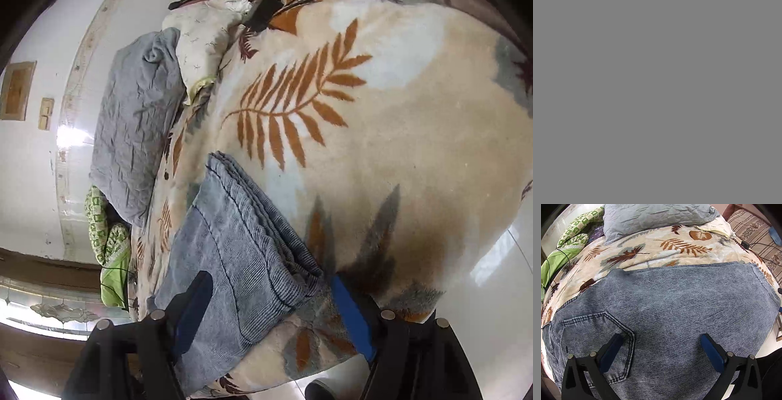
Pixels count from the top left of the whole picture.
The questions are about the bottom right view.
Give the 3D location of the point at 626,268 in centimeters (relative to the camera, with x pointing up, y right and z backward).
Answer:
(8.7, -7.6, -18.3)

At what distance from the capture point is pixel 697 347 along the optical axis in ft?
0.303

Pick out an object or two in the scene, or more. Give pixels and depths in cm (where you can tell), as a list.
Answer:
- back pocket [601,332]: 10.6 cm
- cream cloth [714,226]
- grey pillow [655,217]
- green patterned quilt [571,238]
- leaf-print blanket [646,250]: 22.0 cm

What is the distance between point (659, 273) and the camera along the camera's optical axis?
148mm

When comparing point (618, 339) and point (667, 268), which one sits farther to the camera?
point (667, 268)

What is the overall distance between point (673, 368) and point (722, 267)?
0.200 meters

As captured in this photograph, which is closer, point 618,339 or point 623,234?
point 618,339

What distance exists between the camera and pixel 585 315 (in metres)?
0.106

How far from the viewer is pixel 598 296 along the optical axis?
4.97 inches

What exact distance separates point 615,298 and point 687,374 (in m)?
0.136

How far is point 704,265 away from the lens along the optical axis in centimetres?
15.6

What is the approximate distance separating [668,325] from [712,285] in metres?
0.100

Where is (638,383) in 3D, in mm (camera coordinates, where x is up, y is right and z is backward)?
(-86, -26, -76)

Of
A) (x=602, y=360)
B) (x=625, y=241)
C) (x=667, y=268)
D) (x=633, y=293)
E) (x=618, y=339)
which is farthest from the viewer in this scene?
(x=625, y=241)

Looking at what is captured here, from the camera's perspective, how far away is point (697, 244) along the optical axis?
23.1cm

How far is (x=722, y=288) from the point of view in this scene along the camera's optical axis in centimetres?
12.8

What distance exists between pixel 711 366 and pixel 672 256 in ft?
0.725

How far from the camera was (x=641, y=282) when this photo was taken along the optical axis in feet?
0.476
